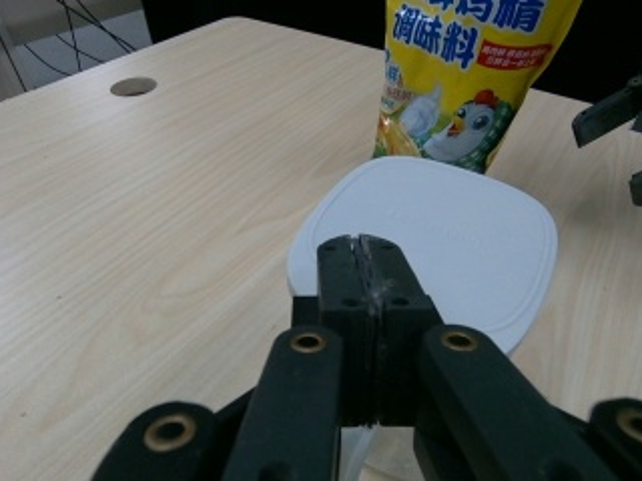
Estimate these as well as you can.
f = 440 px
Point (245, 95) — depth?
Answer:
approx. 17.9 inches
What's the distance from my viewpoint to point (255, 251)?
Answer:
approx. 11.4 inches
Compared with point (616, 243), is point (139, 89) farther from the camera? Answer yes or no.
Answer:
yes
